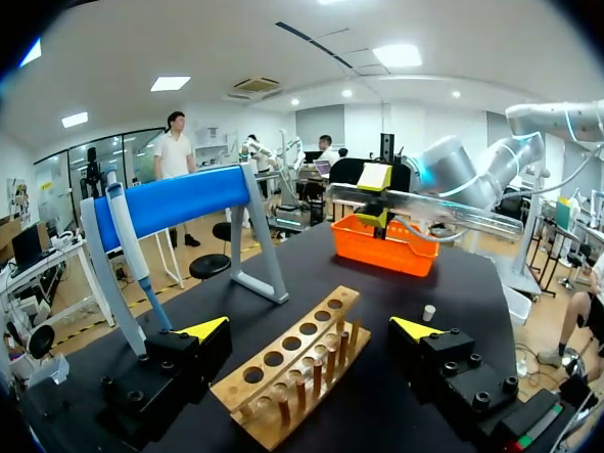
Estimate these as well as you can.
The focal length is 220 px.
distance camera point column 336, row 359

0.27m

distance camera point column 283, row 193

3.17m

distance camera point column 182, row 276

1.94m

distance camera point column 170, row 84

2.50m

distance camera point column 356, row 78

3.23m

